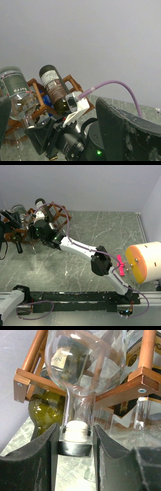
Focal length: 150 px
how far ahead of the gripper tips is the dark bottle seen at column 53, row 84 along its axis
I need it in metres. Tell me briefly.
Looks like 0.228m.
